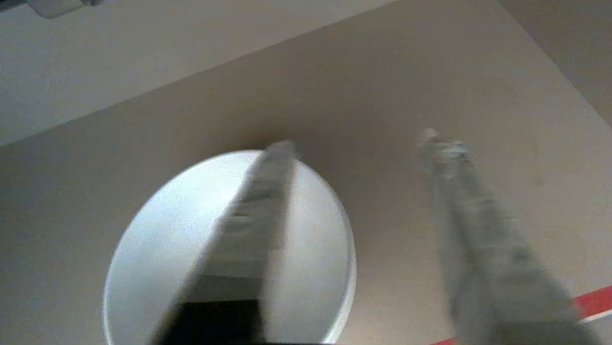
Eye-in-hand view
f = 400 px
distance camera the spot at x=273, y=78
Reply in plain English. The depth is 33 centimetres.
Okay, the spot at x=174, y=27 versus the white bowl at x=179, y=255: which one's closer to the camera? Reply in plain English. The white bowl at x=179, y=255 is nearer the lens.
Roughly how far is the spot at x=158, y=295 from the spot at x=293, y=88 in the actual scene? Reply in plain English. Roughly 18 centimetres.
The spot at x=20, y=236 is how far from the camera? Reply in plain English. It's roughly 31 centimetres from the lens.
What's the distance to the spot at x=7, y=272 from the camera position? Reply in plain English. 29 centimetres or so.
